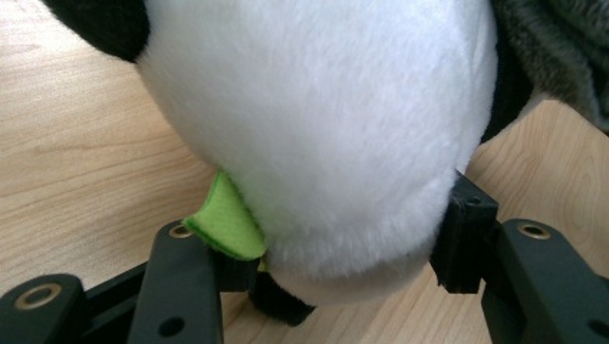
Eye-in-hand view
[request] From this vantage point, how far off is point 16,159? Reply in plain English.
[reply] Looks like 11.7 cm.
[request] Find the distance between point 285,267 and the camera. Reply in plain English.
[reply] Around 8.4 cm.
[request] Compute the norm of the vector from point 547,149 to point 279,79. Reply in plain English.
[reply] Roughly 34.7 cm in a straight line.
